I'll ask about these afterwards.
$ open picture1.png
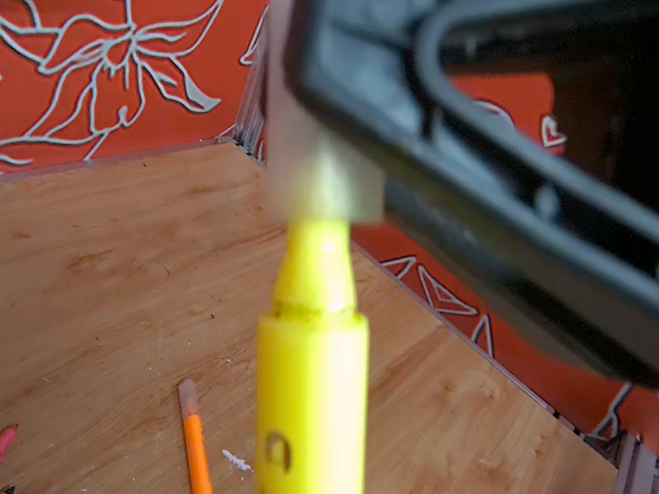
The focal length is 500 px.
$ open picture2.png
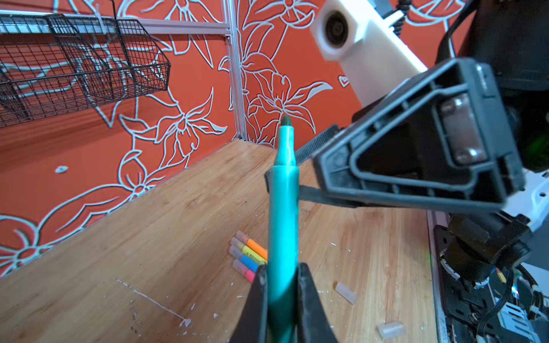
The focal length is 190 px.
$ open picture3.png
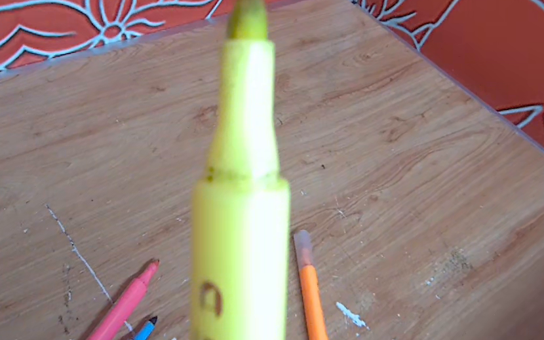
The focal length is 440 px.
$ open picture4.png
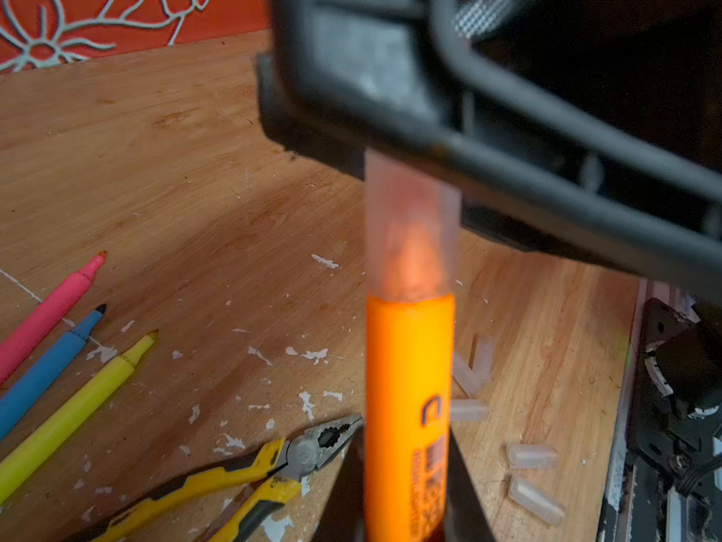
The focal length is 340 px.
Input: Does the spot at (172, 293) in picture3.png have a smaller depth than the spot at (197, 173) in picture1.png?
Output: yes
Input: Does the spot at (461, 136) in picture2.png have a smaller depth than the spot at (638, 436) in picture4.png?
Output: yes
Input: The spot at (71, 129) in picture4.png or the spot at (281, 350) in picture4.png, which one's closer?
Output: the spot at (281, 350) in picture4.png
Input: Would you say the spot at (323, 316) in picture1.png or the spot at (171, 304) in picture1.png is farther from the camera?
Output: the spot at (171, 304) in picture1.png
